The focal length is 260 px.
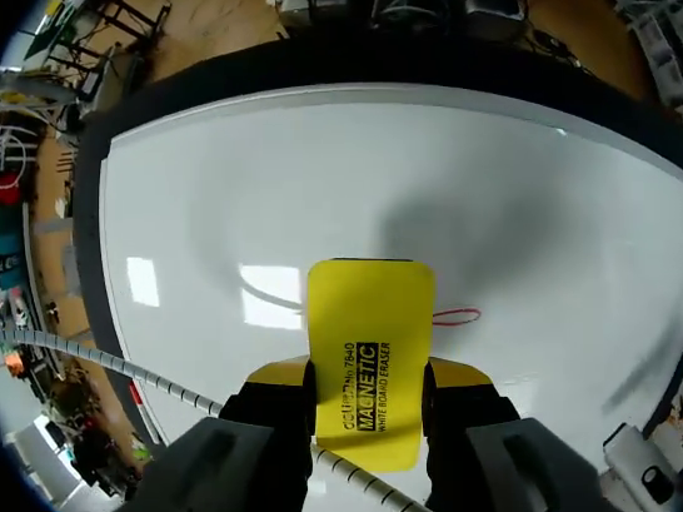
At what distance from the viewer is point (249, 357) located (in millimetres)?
204

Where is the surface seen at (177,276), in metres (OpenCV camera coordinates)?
(-0.148, 0.019, 0.203)

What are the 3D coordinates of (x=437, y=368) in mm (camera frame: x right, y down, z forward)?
(34, 41, 85)

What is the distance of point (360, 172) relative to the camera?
16.4 centimetres

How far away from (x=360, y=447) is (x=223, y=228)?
17.0 centimetres

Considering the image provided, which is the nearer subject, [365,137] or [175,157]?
[365,137]

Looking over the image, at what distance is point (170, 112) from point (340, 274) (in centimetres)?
23.0

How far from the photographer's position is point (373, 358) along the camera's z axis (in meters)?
0.091

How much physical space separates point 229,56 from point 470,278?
272mm

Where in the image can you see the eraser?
(369, 353)

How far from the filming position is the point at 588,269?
14.6 cm

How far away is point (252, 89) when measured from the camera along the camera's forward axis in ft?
0.549

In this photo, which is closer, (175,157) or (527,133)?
(527,133)

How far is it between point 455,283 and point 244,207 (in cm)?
15.9

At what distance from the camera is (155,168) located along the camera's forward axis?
0.191 m

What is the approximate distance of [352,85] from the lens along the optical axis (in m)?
0.155

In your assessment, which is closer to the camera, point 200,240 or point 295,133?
point 295,133

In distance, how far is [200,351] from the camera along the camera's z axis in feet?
0.700
